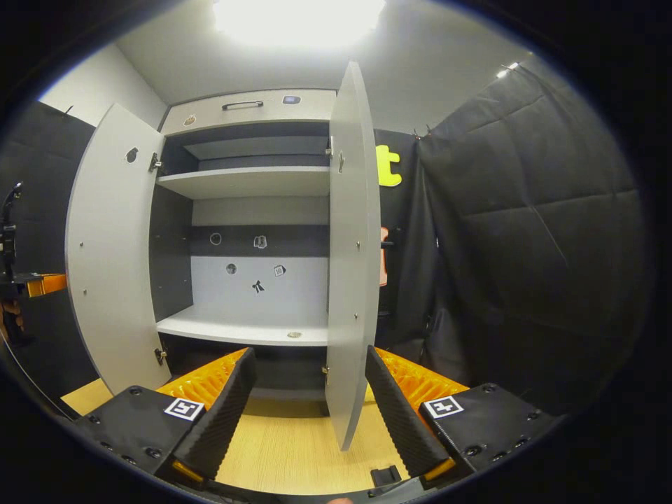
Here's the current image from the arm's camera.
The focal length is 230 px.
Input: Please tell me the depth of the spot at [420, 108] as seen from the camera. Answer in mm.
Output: 1143 millimeters
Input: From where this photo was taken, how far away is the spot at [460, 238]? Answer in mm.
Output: 851 millimeters
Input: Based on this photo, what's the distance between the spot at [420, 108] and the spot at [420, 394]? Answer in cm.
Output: 166.9 centimeters
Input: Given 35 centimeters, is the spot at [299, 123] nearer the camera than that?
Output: no
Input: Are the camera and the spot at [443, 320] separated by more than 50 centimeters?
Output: yes
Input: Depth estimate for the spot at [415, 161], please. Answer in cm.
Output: 112.2 centimeters
